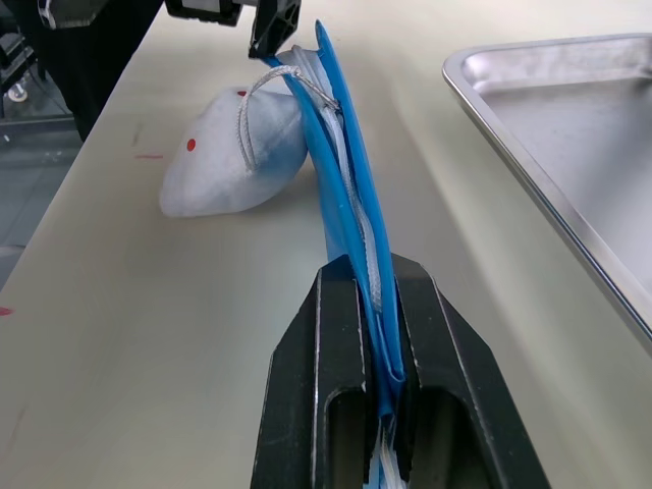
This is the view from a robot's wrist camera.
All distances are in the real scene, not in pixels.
measured distance the point at (396, 78) to the point at (613, 340) = 23.0cm
the point at (310, 75) camera range = 12.3cm
point-to-point distance the point at (384, 412)–the point at (496, 291) = 12.8cm
Distance (the point at (310, 75), the point at (131, 93)) = 23.4cm
deeper of the point at (384, 412) and the point at (496, 291) = the point at (496, 291)
